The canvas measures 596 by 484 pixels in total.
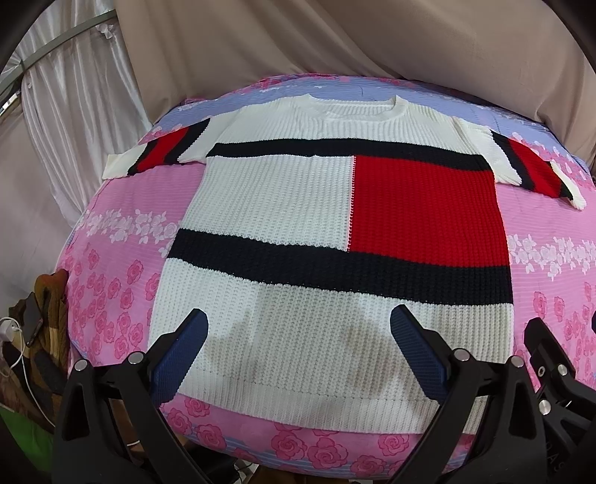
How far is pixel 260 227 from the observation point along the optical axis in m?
0.271

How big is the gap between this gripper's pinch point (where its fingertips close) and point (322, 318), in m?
0.088

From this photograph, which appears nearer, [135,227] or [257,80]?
[135,227]

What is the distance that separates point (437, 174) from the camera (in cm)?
27.9

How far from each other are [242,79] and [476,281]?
77.1 centimetres

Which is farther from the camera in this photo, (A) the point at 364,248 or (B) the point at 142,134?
(B) the point at 142,134

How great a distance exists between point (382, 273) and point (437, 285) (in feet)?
0.205

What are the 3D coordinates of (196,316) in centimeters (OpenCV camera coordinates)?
(-4.8, 3.4, 9.9)

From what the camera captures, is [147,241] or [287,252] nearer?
[287,252]

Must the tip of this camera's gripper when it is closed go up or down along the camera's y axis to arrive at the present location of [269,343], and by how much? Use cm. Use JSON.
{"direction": "down", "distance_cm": 6.0}

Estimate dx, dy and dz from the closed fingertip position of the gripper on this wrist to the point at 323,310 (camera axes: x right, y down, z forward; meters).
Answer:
(0.026, 0.028, 0.081)

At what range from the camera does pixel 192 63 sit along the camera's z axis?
493mm

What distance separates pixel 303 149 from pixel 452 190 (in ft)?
0.757

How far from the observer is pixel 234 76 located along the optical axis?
1.835 feet

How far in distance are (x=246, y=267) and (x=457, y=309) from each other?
23.1cm

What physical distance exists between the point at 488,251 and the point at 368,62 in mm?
583

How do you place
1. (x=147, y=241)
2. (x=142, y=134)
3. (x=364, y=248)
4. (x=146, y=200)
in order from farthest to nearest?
(x=142, y=134)
(x=146, y=200)
(x=147, y=241)
(x=364, y=248)

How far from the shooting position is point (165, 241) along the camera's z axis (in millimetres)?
293

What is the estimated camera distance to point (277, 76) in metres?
0.572

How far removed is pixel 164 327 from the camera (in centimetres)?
22.0

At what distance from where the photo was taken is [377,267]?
22.6 cm

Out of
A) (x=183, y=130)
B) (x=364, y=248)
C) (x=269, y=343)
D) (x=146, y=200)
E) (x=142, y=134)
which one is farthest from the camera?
(x=142, y=134)

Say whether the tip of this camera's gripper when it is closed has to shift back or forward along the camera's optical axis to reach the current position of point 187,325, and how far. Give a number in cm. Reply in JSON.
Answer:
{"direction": "back", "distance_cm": 4.0}

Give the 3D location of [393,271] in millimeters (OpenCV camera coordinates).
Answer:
(98, 28, 221)

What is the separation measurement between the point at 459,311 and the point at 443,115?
0.404m

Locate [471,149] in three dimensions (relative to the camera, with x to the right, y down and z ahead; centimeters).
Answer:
(30.8, -16.7, 29.6)

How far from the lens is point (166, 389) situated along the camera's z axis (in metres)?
0.064
